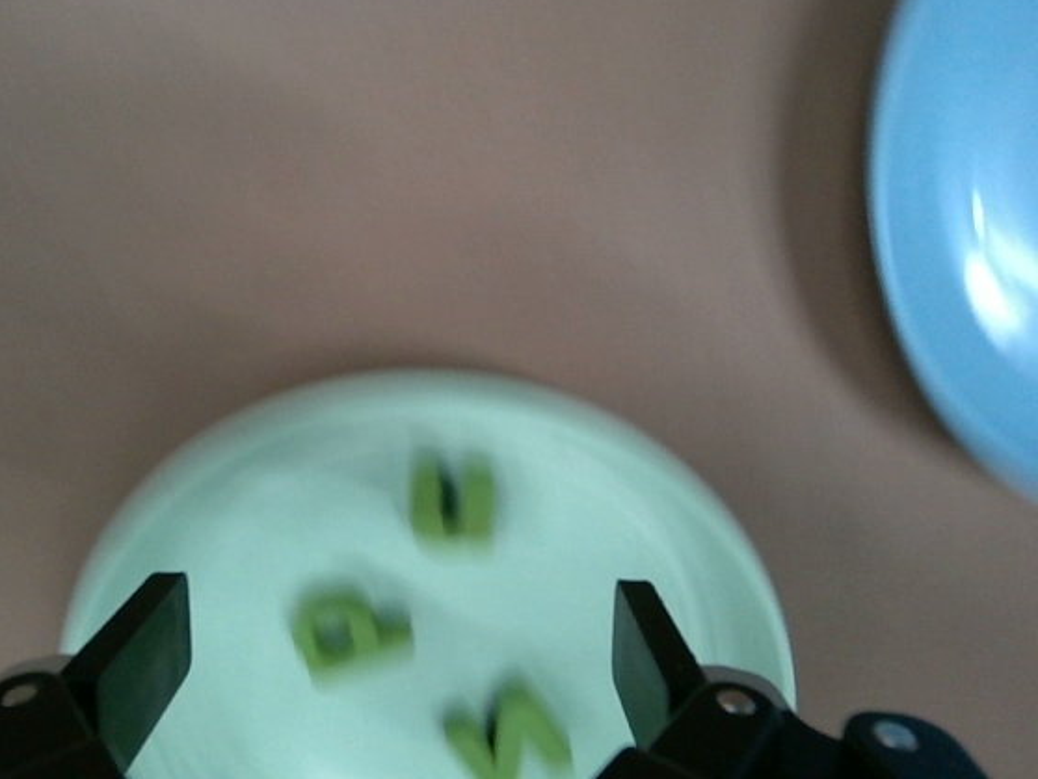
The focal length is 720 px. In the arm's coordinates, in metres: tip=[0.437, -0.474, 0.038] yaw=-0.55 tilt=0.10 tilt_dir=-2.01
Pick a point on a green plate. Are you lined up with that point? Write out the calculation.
Green plate: pixel (185, 502)
Spot straight below the gripper: (410, 536)
Gap right in the image: about -0.060 m
Gap up in the image: about 0.014 m
Image right, in the arm's axes = (cos(yaw), sin(yaw)) = (cos(-0.55), sin(-0.55)) = (0.853, -0.523)
Image up, in the arm's axes = (-sin(yaw), cos(yaw)) = (0.523, 0.853)
Move = gap right * image right + gap up * image up = -0.060 * (0.853, -0.523) + 0.014 * (0.523, 0.853) = (-0.044, 0.043) m
Goal = tip + move = (0.437, -0.474) + (-0.044, 0.043) = (0.393, -0.431) m
Length of the move = sqrt((-0.044)^2 + 0.043^2) = 0.062 m
Lined up (within 0.02 m)? 0.062 >= 0.02, so no
